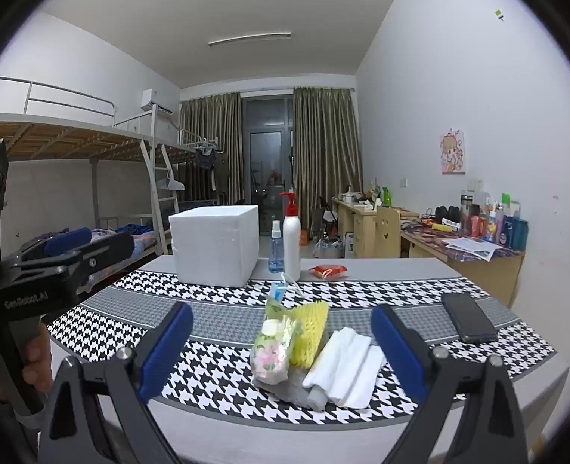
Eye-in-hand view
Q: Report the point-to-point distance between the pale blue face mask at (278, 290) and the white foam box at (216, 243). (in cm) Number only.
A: 22.6
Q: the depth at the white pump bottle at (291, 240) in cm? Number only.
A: 49.1
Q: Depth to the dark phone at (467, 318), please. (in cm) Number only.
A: 28.0
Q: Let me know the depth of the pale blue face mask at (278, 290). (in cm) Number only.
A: 29.2
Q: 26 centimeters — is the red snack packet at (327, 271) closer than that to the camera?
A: No
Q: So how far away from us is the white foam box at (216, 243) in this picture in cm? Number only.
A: 46.5
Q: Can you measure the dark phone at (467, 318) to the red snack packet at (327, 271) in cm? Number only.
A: 32.9
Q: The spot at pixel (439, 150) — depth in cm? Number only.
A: 142.4
